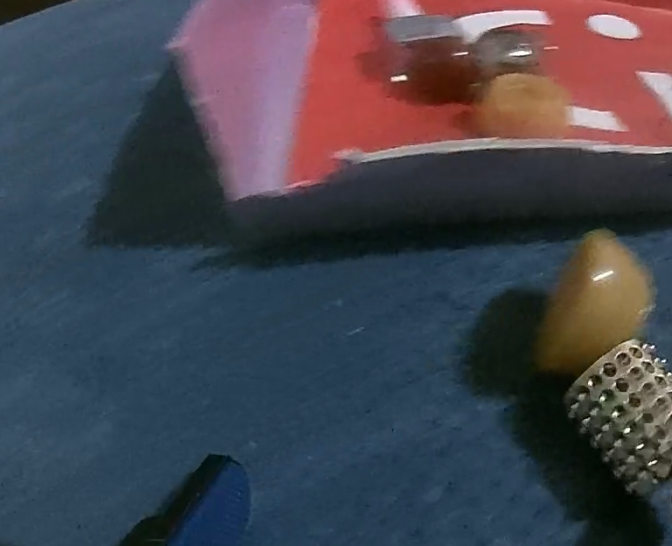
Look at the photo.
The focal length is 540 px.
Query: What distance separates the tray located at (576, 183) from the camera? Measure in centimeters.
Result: approx. 14.0cm
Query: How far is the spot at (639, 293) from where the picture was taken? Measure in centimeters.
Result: approx. 10.8cm
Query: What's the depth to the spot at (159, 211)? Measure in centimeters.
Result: approx. 18.5cm
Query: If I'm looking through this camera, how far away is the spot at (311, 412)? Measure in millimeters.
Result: approx. 128mm
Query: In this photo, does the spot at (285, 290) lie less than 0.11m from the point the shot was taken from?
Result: no
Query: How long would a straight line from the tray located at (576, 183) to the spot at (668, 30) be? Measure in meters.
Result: approx. 0.235m
